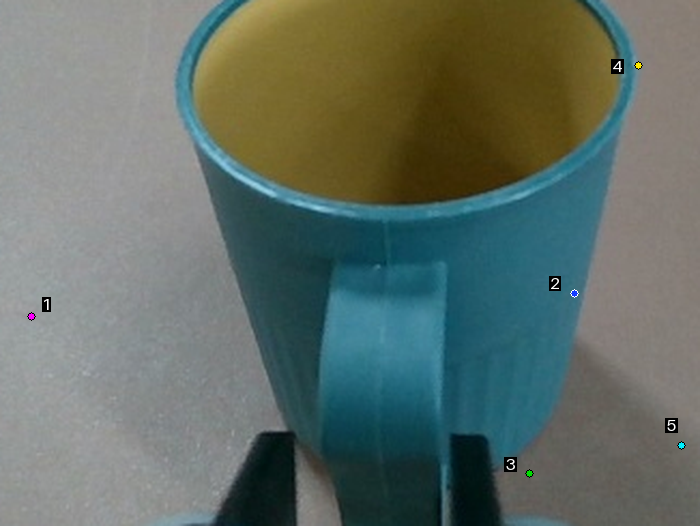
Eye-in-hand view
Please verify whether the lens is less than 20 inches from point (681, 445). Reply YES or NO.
YES

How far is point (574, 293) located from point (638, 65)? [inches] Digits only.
6.8

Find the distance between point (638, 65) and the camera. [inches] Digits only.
11.7

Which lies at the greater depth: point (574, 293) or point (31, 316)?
point (31, 316)

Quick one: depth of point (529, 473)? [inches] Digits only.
7.8

